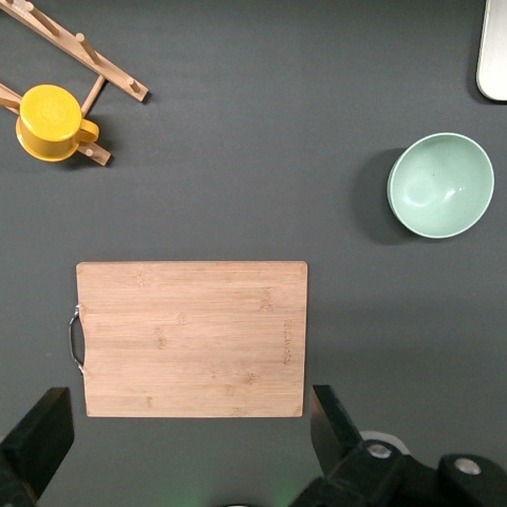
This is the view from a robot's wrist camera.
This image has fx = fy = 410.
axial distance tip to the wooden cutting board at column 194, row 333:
17.1 in.
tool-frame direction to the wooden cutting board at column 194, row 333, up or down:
Down.
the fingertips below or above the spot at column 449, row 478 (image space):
Above.
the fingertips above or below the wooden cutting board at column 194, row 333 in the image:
Below.
